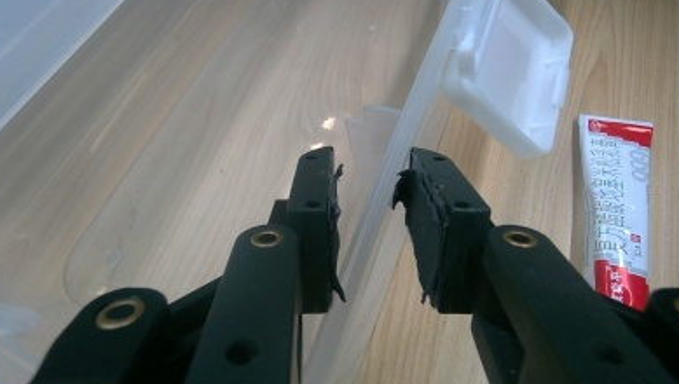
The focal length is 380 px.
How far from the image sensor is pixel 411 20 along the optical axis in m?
0.263

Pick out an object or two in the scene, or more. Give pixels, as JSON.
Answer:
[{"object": "box", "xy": [510, 65]}]

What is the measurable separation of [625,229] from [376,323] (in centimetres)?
11.6

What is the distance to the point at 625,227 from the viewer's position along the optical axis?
0.159 metres

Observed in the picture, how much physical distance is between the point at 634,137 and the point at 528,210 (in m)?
0.065

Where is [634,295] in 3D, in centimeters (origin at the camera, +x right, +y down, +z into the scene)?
(11.6, 4.1, 14.6)

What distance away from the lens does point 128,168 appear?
24.2 cm

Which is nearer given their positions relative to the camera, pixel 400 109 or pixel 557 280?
pixel 557 280

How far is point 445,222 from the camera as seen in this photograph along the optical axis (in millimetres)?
80

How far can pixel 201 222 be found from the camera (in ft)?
0.707

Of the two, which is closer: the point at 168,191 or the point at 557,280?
the point at 557,280

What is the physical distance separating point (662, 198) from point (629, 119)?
0.156 feet

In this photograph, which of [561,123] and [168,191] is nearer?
[561,123]

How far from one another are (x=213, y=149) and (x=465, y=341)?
178mm

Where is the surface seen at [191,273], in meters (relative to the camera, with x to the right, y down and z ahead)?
(-0.078, 0.043, 0.202)

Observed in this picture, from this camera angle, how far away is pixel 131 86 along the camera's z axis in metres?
0.281

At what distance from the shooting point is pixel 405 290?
18.1cm

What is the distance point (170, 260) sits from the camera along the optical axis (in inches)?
8.18
